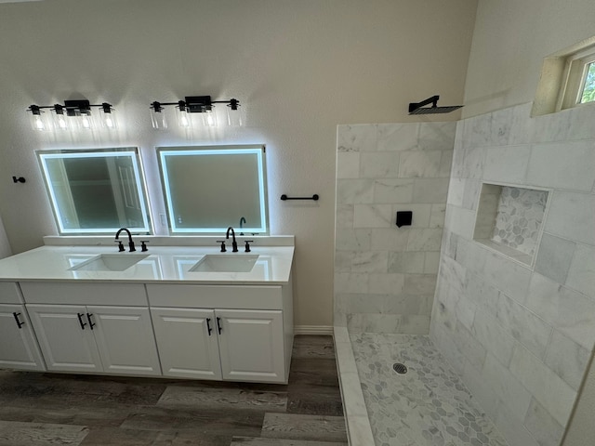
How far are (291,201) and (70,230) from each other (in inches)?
85.5

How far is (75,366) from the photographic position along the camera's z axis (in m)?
1.79

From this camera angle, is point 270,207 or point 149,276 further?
point 270,207

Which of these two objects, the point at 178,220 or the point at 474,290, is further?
the point at 178,220

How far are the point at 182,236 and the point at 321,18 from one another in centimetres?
208

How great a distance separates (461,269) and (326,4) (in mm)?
2150

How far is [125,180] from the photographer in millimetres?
2061

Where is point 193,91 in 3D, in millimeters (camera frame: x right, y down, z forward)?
(-825, -1047, 1835)

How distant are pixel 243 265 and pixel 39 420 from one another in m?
1.67

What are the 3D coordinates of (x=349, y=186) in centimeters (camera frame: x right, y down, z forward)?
(43, -30, 190)

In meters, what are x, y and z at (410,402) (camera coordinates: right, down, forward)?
(0.77, 1.22, 1.57)

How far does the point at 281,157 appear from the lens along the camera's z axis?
192 cm

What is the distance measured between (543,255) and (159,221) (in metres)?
2.67

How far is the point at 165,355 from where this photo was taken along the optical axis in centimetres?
170

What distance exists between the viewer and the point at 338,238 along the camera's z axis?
2004mm

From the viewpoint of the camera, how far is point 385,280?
2.06m

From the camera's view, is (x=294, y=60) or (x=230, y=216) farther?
(x=230, y=216)

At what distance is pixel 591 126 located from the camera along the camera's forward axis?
92cm

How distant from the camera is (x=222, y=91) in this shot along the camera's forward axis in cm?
182

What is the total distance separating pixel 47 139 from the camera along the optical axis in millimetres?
2012

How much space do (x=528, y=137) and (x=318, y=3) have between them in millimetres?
1599
